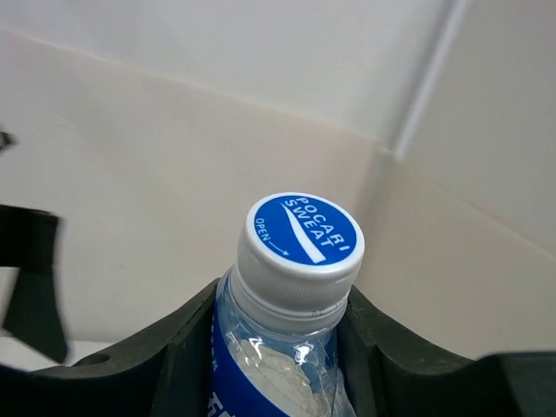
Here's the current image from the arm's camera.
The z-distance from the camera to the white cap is 9cm.
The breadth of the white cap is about 3cm.
